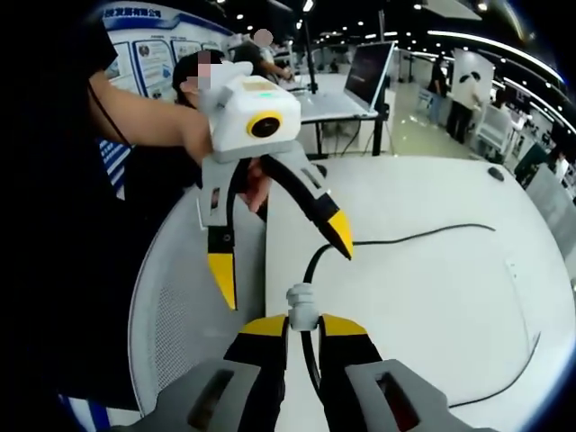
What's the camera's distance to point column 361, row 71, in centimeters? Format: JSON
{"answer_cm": 47.5}
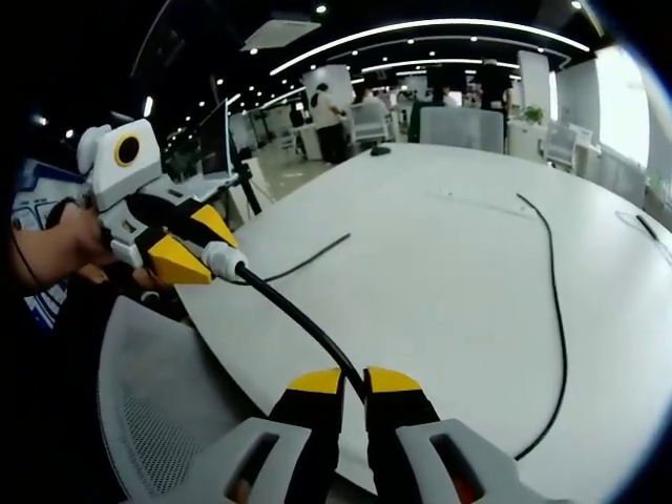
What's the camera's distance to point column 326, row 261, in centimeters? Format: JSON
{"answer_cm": 41.1}
